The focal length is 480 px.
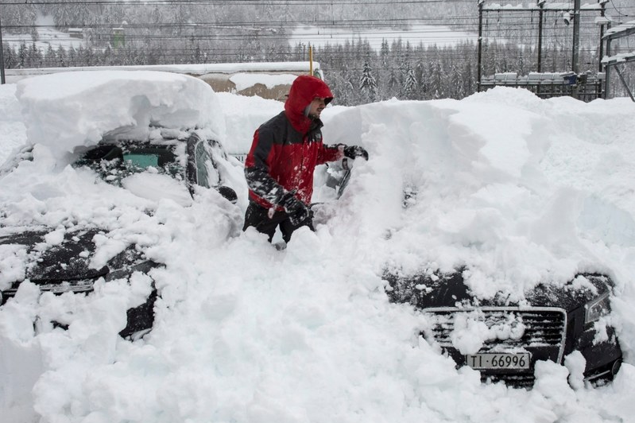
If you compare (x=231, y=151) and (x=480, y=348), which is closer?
(x=480, y=348)

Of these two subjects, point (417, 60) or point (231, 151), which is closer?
point (231, 151)

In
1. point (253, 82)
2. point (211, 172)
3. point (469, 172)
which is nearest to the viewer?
point (469, 172)

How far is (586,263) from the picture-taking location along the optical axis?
10.3ft

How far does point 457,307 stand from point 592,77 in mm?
21289

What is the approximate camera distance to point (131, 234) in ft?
10.7

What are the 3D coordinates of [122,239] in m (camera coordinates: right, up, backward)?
(-1.30, -0.19, -3.22)

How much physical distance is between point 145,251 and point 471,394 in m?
2.16

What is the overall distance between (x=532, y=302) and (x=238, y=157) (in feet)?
26.9

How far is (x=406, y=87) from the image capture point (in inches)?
2239

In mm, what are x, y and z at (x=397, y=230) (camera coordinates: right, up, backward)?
(606, -141, -3639)

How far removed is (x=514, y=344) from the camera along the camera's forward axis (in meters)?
2.73

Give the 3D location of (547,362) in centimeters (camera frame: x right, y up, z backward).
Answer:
(129, -85, -272)

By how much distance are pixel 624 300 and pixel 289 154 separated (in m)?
2.60

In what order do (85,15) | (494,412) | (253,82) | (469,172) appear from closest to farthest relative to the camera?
1. (494,412)
2. (469,172)
3. (253,82)
4. (85,15)

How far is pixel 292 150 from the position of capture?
3.99 m

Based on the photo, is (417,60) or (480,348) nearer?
(480,348)

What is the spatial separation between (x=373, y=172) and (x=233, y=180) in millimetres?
1728

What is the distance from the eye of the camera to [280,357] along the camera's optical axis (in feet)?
8.55

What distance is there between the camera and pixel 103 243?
312 cm

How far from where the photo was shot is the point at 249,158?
149 inches

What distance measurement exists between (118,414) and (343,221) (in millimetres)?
2135

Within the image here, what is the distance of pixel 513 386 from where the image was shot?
272 cm
